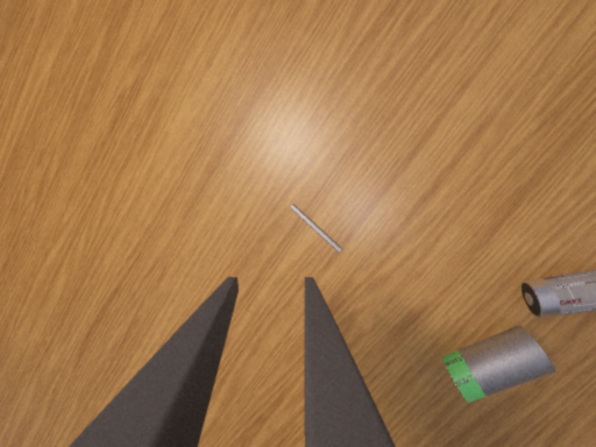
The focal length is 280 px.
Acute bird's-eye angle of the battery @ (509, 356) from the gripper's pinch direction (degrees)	32
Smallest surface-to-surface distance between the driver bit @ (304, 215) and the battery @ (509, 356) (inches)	4
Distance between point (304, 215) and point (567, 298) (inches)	8
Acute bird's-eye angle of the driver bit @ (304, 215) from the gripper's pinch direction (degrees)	41
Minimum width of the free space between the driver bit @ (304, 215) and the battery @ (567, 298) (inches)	5
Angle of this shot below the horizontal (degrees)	74
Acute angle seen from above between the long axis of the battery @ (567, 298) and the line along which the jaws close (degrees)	15
